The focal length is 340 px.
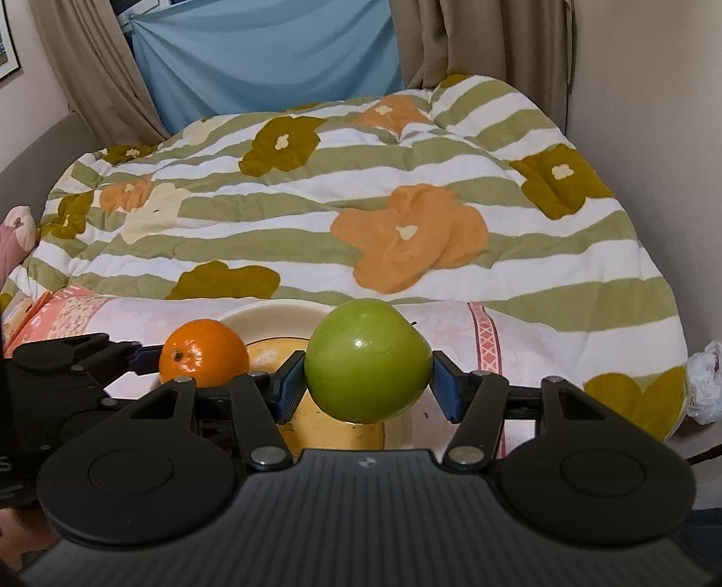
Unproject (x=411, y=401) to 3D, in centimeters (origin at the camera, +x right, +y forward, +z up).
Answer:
(1.8, 12.2, -4.7)

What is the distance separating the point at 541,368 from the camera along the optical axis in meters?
0.211

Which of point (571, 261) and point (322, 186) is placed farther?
point (322, 186)

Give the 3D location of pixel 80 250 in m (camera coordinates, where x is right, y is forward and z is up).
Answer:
(-0.911, 0.784, 0.092)

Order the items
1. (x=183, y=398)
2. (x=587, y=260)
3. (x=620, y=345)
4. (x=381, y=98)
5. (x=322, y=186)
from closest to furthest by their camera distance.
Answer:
1. (x=183, y=398)
2. (x=620, y=345)
3. (x=587, y=260)
4. (x=322, y=186)
5. (x=381, y=98)

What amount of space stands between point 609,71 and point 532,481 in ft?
3.638

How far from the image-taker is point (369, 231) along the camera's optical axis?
0.604 metres

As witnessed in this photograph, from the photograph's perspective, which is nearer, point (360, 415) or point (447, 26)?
point (360, 415)

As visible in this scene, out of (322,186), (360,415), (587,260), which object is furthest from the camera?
(322,186)

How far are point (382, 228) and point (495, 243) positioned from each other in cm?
20.1

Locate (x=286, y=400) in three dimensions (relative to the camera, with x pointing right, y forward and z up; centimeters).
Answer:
(-2.6, 10.2, -3.9)

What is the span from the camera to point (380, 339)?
0.386 ft

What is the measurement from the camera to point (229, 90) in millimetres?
1224

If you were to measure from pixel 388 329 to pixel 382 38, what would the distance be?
4.370 ft

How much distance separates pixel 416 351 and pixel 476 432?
0.183 feet

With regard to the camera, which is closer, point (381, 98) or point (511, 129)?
point (511, 129)

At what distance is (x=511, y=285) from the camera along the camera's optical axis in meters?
0.484

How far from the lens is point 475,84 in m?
0.808

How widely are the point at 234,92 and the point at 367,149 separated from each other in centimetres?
94.5

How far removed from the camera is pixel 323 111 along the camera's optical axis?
3.108ft

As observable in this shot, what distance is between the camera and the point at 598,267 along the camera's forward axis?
0.425 m

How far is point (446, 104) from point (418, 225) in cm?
53.8

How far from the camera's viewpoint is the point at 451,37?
78.1cm
